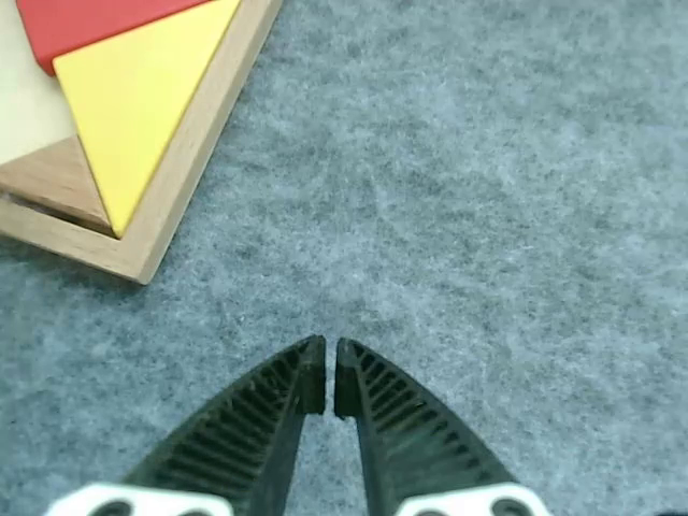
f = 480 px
Which lies at the greater depth: the fuzzy grey table @ column 484, row 214 or pixel column 300, row 449? Reply in plain English.
Answer: The fuzzy grey table @ column 484, row 214, it's more distant.
From the camera, how far is pixel column 367, row 295 (m)? Reply in plain English.
Answer: Pixel column 367, row 295 sits about 0.149 metres away.
Is it more than 0.3 metres from the camera to pixel column 25, row 306? (Y/N)
Answer: N.
Where along the depth axis is pixel column 25, row 303, counting from the camera (m)? Reply in plain English.
Answer: 0.147 metres.
Estimate the true distance between pixel column 318, row 172 and the fuzzy grey table @ column 484, row 214. Measure in m. Reply in plain English.
Answer: They're about 0.055 metres apart.
Which of these is closer to the viewer: pixel column 209, row 490 or pixel column 318, row 172? Reply in plain English.
Answer: Pixel column 209, row 490 is closest.
